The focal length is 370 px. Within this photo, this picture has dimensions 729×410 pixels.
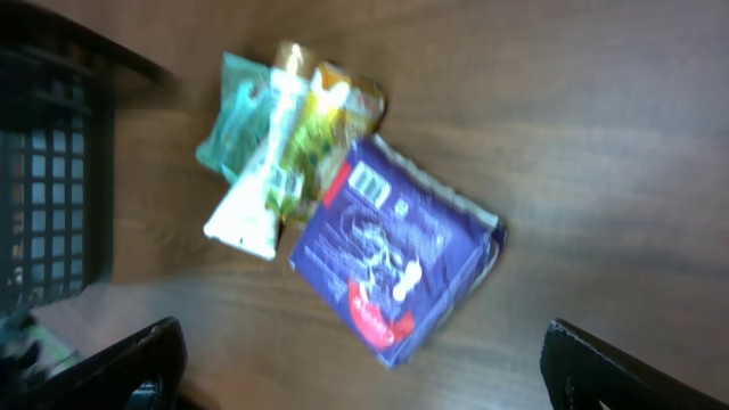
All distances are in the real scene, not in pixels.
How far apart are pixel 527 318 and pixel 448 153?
13.8 cm

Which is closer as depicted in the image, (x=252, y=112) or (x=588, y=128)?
(x=588, y=128)

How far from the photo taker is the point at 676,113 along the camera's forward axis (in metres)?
0.224

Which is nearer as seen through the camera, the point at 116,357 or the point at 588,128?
the point at 116,357

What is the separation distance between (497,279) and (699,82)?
6.85 inches

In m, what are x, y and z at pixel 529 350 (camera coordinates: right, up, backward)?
(0.122, -0.107, -0.267)

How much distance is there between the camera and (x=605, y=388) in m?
0.071

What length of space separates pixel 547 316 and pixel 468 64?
19.8cm

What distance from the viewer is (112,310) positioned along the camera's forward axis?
1.922ft

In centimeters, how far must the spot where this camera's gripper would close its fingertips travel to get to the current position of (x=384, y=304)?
17.5

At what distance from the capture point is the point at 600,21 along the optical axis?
24.4 centimetres

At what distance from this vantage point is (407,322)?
256mm

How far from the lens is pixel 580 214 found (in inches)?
9.85

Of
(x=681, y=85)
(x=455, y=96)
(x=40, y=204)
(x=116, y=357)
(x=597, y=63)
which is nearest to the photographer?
(x=116, y=357)

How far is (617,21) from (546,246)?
15.6cm

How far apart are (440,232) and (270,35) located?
29.8 cm

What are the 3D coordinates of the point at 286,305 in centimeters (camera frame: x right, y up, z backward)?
(-7.9, -10.8, -39.0)

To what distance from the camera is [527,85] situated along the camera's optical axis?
26.8 cm

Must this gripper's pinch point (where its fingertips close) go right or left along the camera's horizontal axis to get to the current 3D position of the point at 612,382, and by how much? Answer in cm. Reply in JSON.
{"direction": "right", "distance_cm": 4.7}

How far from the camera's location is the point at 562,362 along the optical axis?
0.279ft

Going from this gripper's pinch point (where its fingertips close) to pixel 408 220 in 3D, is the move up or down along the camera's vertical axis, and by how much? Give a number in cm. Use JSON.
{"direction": "up", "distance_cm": 2.3}

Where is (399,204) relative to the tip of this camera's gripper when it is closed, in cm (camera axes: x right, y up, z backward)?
(2.7, 3.4, -16.5)

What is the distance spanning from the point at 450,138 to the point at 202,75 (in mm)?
337

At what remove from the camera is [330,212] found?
0.943 ft

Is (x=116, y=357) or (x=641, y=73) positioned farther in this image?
(x=641, y=73)

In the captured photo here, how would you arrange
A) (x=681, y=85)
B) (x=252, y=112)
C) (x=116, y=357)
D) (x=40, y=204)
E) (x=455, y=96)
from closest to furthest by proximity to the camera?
1. (x=116, y=357)
2. (x=681, y=85)
3. (x=455, y=96)
4. (x=252, y=112)
5. (x=40, y=204)

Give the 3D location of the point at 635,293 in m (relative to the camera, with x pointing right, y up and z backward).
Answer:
(0.175, -0.058, -0.234)
